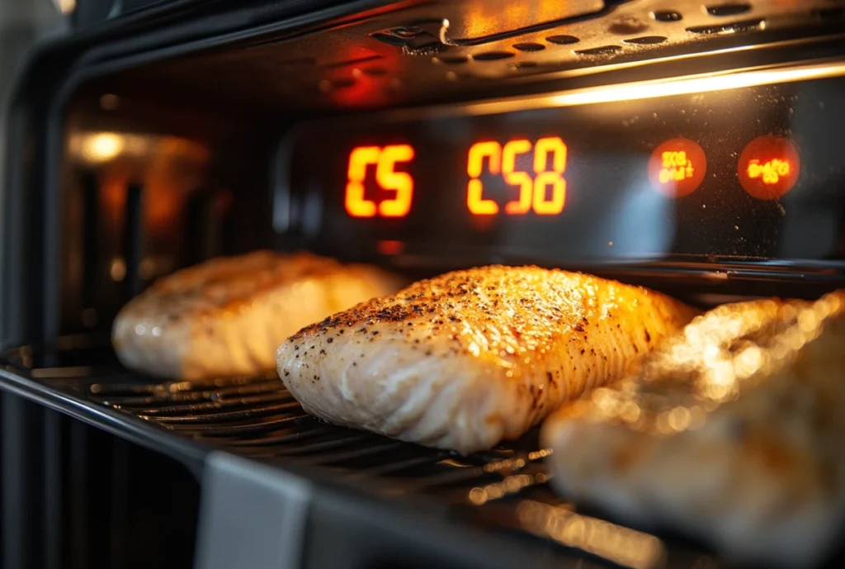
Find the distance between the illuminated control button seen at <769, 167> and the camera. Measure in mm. approx. 443 mm
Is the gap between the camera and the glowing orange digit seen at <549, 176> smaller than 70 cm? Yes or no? yes
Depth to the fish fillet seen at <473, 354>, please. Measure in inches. approx. 15.6 in
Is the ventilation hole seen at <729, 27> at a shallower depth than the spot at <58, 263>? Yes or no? yes
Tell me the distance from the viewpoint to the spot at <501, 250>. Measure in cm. approx. 53.5 cm
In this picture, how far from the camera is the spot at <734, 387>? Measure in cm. approx. 32.8 cm
